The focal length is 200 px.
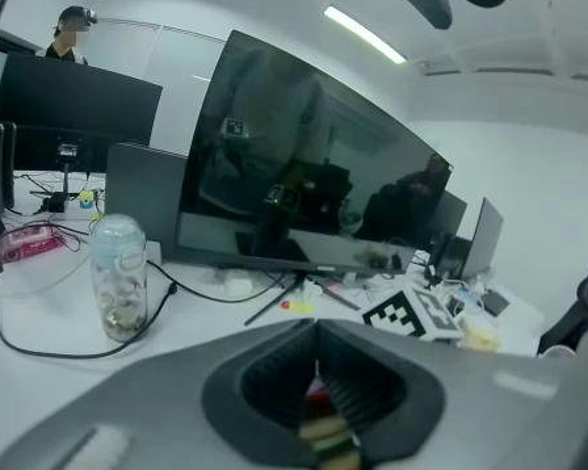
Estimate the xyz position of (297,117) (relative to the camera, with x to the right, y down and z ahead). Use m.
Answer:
(0.003, -0.186, 0.284)

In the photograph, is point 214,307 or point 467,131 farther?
point 467,131

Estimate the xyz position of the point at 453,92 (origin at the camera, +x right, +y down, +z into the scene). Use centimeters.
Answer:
(263.0, -237.3, 221.8)

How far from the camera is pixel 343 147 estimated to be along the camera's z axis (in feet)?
1.081

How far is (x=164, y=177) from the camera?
0.370 m

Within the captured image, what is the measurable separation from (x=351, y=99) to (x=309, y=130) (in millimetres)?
100

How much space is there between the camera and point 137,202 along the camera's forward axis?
0.368 metres

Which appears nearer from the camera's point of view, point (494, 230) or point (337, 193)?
point (337, 193)

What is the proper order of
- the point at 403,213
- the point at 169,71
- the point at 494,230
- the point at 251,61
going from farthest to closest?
the point at 169,71
the point at 494,230
the point at 403,213
the point at 251,61

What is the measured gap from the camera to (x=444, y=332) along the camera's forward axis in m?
0.138

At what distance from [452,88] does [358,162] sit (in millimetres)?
3903

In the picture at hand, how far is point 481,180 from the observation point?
1.914 metres

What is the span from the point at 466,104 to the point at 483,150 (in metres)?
0.904

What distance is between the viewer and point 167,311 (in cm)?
32.4

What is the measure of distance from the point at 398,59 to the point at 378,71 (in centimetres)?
75.0

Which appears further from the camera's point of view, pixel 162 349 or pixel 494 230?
pixel 494 230

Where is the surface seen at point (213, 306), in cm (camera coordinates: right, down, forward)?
(-16.3, 14.5, 38.0)

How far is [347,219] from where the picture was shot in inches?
15.92

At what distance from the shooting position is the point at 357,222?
0.417m

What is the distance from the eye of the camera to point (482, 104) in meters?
1.824

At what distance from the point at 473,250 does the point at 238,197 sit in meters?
0.976

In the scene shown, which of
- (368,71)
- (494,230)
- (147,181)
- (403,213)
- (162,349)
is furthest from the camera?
(368,71)

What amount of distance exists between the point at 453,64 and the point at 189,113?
4222mm
